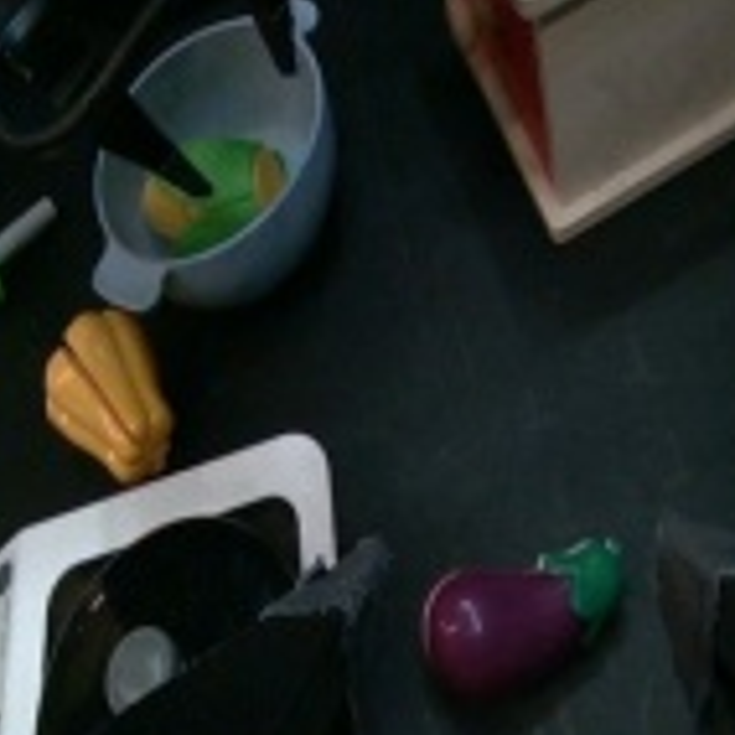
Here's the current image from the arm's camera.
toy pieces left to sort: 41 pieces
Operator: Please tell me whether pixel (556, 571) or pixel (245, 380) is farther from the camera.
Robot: pixel (245, 380)
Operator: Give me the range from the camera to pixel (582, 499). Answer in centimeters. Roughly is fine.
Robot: about 35 cm
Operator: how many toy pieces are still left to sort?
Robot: there are 41 pieces left to sort.
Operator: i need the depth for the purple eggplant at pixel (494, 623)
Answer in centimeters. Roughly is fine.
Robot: about 30 cm
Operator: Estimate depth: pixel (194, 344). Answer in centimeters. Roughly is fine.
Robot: about 47 cm
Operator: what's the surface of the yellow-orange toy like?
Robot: shiny with lengthwise grooves
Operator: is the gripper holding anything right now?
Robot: no, the gripper doesn't seem to be holding anything.
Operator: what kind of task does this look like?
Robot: sorting or picking up toy food
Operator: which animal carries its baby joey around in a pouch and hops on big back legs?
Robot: that's a kangaroo.
